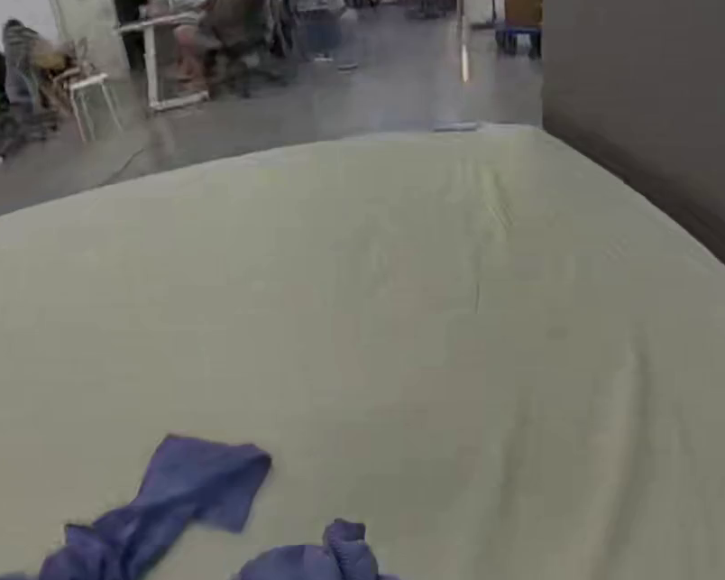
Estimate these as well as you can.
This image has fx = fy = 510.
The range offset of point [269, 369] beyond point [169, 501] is 5.1 inches.
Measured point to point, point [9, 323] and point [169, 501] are 17.4 inches apart.
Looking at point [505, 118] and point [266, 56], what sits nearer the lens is point [505, 118].
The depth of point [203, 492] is 14.4 inches.
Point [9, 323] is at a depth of 23.8 inches.
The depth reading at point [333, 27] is 203.1 inches.
